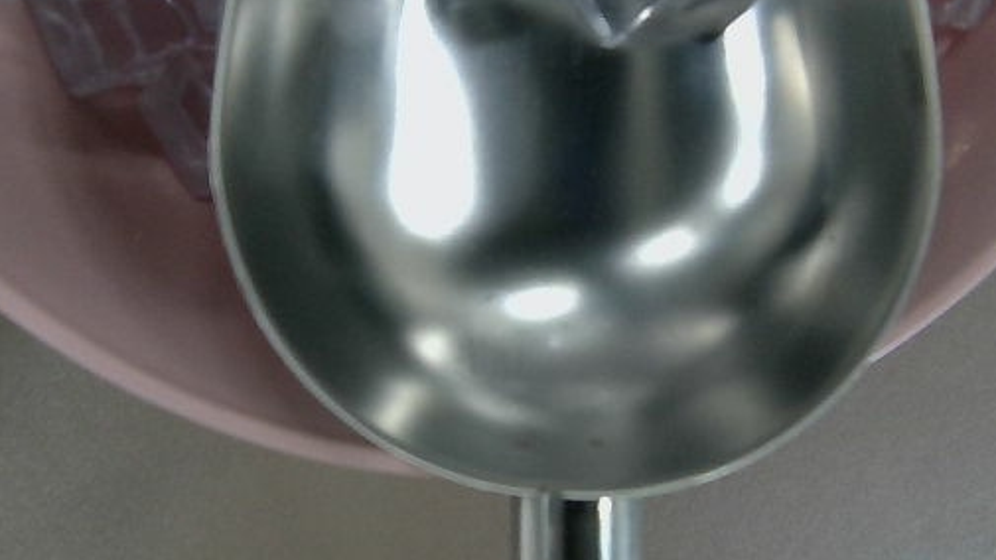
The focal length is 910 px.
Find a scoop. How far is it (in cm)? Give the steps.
Pixel: (574, 271)
Edge pixels: (233, 262), (916, 262)
Size in pixels = 916 - 233 = 683 px
Real size ≈ 9.8 cm
Depth = focal length · real size / size in pixels = 910 · 9.8 / 683 = 13.1 cm
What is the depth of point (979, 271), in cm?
13.9
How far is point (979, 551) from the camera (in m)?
0.29
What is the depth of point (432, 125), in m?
0.14
